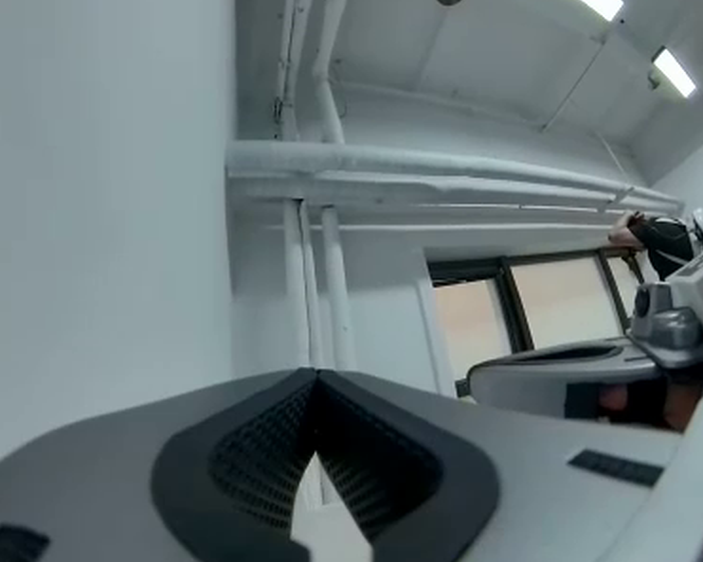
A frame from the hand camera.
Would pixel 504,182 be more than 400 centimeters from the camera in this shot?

No.

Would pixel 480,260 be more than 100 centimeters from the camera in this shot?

Yes.

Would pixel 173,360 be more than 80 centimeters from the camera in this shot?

No.

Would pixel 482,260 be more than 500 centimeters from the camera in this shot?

No.

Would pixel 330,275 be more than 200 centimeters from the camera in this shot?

No.

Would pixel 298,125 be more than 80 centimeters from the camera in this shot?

Yes.

